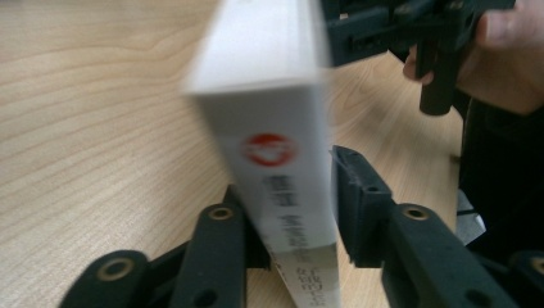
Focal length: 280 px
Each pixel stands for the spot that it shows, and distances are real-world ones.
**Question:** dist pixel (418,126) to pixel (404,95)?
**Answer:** Around 55 mm.

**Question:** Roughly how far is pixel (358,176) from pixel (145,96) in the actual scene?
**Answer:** Around 130 mm.

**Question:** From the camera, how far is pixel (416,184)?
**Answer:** Around 247 mm.

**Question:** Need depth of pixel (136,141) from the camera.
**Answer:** Around 139 mm.

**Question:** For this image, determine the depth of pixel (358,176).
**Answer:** Around 80 mm.

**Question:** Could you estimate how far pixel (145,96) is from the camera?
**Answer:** Around 158 mm.

